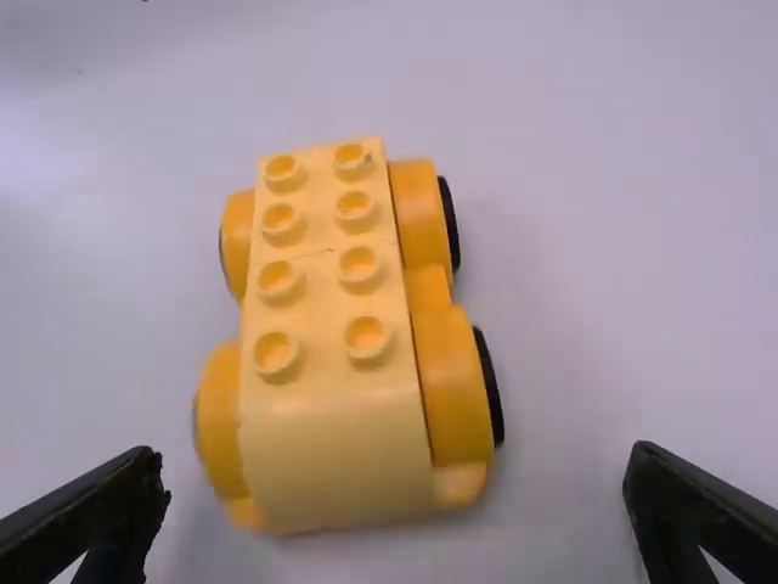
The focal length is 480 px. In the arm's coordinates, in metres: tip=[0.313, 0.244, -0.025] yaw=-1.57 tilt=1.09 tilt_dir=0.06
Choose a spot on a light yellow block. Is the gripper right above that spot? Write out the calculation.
Light yellow block: at (333, 431)
Spot straight below the gripper: (394, 472)
Offset right in the image ≈ -0.007 m
Offset up in the image ≈ 0.001 m
Image right, in the arm's axes = (cos(yaw), sin(yaw)) = (cos(-1.57), sin(-1.57)) = (0.001, -1.000)
Image up, in the arm's axes = (-sin(yaw), cos(yaw)) = (1.000, 0.001)
Move = offset right * image right + offset up * image up = -0.007 * (0.001, -1.000) + 0.001 * (1.000, 0.001) = (0.001, 0.007) m
New position = tip + move = (0.313, 0.244) + (0.001, 0.007) = (0.314, 0.251) m
Length of the move = sqrt(0.001^2 + 0.007^2) = 0.007 m
Lined up (within 0.02 m)? 0.007 < 0.02, so yes
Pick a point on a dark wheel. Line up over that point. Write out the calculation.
Dark wheel: at (492, 394)
Spot straight below the gripper: (394, 472)
Offset right in the image ≈ 0.021 m
Offset up in the image ≈ 0.011 m
Image right, in the arm's axes = (cos(yaw), sin(yaw)) = (cos(-1.57), sin(-1.57)) = (0.001, -1.000)
Image up, in the arm's axes = (-sin(yaw), cos(yaw)) = (1.000, 0.001)
Move = offset right * image right + offset up * image up = 0.021 * (0.001, -1.000) + 0.011 * (1.000, 0.001) = (0.011, -0.021) m
New position = tip + move = (0.313, 0.244) + (0.011, -0.021) = (0.324, 0.223) m
Length of the move = sqrt(0.011^2 + (-0.021)^2) = 0.024 m
Lined up before moving (within 0.02 m)? 0.024 >= 0.02, so no
